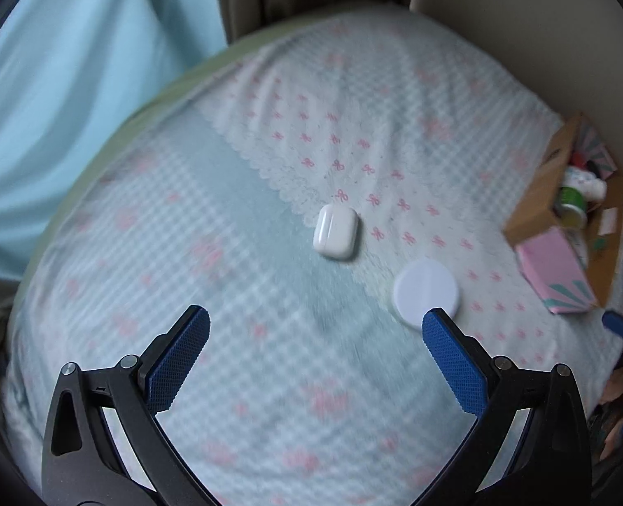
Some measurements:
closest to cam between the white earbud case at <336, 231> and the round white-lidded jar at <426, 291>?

the round white-lidded jar

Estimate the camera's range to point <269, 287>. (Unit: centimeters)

27 centimeters

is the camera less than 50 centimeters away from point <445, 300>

yes

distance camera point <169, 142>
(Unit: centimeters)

32 centimeters

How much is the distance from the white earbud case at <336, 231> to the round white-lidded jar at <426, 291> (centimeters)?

11 centimeters

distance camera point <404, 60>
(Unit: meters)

0.33 meters

